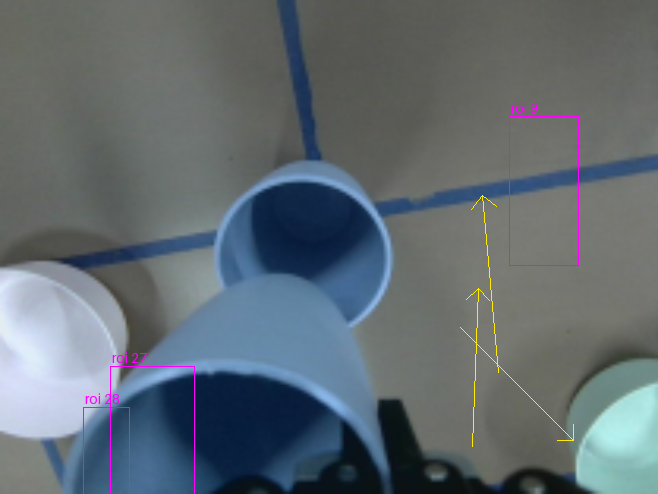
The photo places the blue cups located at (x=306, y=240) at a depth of 12.9 inches.
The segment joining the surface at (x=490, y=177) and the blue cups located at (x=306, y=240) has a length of 4.8 inches.
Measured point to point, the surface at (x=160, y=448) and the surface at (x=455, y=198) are 8.8 inches apart.
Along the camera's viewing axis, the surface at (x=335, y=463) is 4.6 inches out.
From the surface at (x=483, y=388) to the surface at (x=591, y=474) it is 3.9 inches.
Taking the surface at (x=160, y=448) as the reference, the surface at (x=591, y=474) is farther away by 7.6 inches.
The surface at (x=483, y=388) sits 14.5 inches from the camera.
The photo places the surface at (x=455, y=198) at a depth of 12.7 inches.
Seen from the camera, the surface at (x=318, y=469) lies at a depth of 4.7 inches.
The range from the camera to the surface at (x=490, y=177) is 12.5 inches.
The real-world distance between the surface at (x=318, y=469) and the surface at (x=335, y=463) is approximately 0.2 inches.
